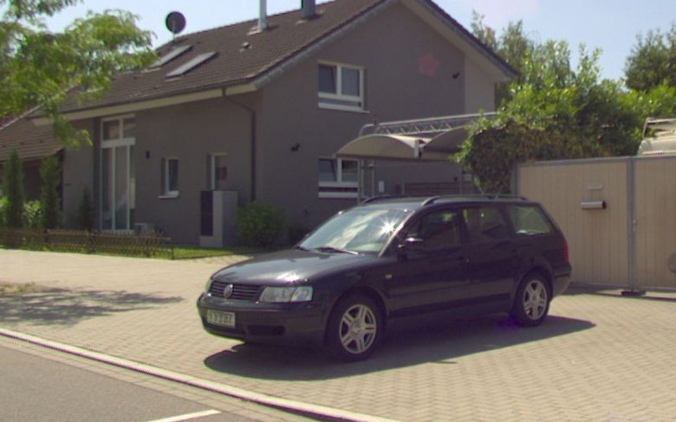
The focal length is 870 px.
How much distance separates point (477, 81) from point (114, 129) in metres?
13.0

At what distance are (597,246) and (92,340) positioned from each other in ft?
24.0

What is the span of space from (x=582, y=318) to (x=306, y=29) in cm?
1963

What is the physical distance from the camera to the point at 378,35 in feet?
92.3

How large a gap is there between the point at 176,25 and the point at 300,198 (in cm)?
1446

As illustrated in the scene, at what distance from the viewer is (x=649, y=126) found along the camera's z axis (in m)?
17.9

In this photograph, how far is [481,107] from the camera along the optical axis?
3161cm

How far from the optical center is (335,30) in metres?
27.6

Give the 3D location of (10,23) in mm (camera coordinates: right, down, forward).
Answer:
(-5724, -3238, 16282)

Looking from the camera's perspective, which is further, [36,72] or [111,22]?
[111,22]

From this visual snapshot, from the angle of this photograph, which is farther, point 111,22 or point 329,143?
point 329,143

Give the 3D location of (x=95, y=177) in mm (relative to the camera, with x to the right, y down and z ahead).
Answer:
(-8518, -1194, 32558)

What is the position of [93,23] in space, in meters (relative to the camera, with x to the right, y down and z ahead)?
(-4.21, -3.19, 15.85)

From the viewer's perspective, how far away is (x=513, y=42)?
47.3 meters

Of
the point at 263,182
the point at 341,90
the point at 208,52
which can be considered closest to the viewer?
the point at 263,182

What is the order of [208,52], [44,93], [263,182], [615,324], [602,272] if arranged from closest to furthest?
[615,324], [602,272], [44,93], [263,182], [208,52]

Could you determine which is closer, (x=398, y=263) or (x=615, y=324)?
(x=398, y=263)

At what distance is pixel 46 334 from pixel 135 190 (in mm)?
19111

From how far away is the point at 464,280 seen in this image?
8820 millimetres

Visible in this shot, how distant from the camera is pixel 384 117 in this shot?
28.2m

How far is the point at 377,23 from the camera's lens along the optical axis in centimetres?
2718

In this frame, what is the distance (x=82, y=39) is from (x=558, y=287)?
10282 millimetres

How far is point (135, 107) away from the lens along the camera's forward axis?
2905 centimetres
